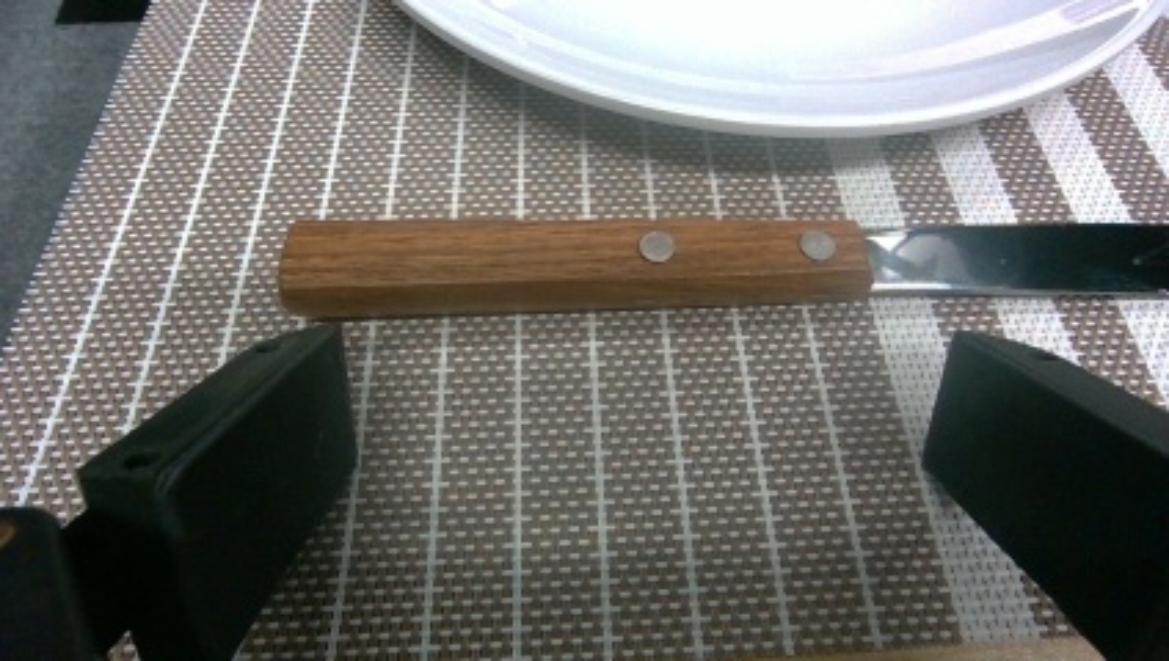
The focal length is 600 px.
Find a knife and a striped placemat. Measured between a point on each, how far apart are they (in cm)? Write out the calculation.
Knife: pixel (580, 263), depth ≈ 9.7 cm
Striped placemat: pixel (580, 483), depth ≈ 9.3 cm
Gap in the image plane ≈ 3.5 cm
Depth gap = 9.7 − 9.3 = 0.4 cm
Total distance = √(gap in the image plane² + depth gap²) = √(3.5² + 0.4²) = 3.5 cm
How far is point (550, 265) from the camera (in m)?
0.096
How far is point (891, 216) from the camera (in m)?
0.116
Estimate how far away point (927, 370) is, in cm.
10.2
